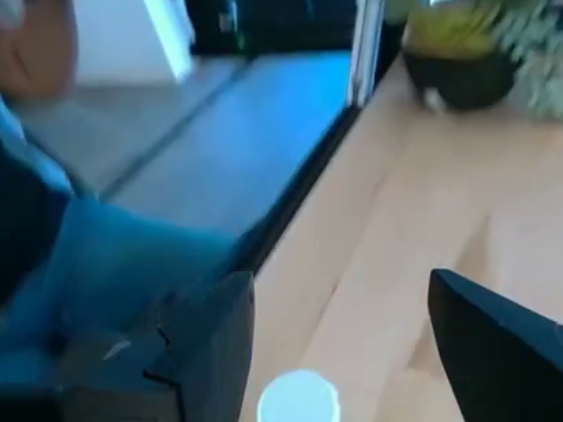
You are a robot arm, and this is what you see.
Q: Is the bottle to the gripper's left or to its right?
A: left
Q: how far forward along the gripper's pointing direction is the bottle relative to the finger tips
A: 0.5in
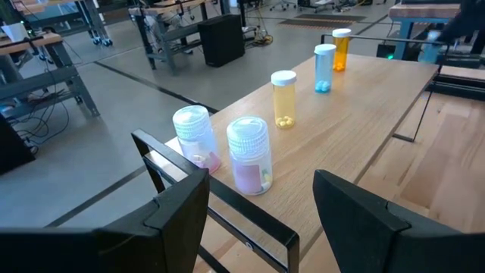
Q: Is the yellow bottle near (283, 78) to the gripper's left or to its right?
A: right
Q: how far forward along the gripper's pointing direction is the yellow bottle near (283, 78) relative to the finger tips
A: 6.7in
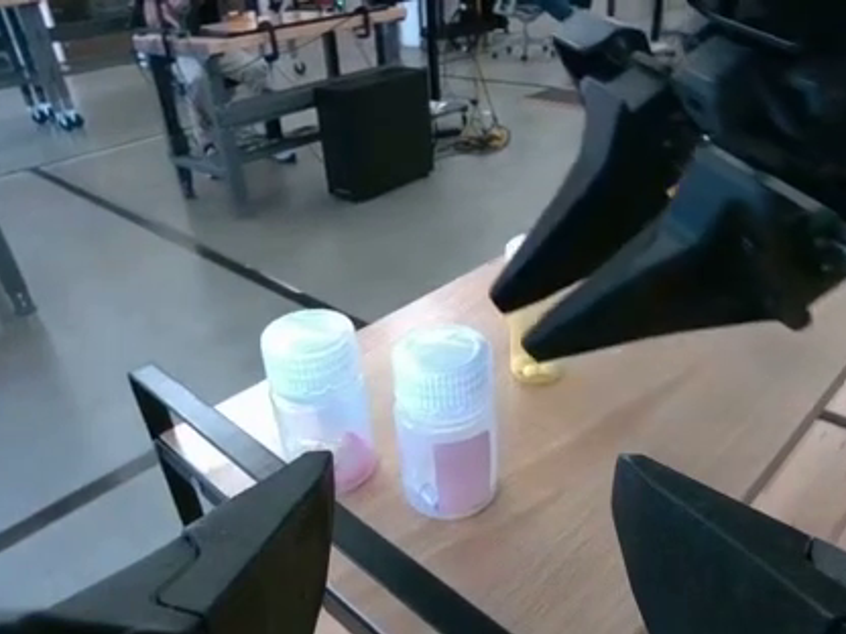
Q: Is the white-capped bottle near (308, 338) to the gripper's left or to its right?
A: left
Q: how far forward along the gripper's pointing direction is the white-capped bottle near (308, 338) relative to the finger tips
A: 4.3in
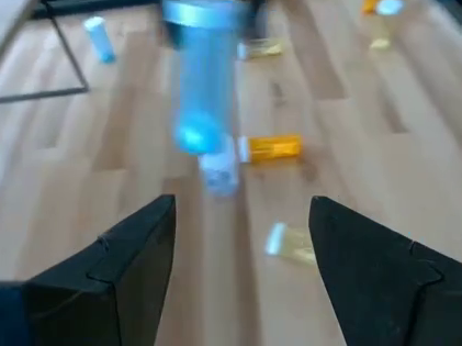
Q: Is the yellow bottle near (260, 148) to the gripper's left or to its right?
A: right
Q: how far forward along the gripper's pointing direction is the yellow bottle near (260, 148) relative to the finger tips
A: 9.9in
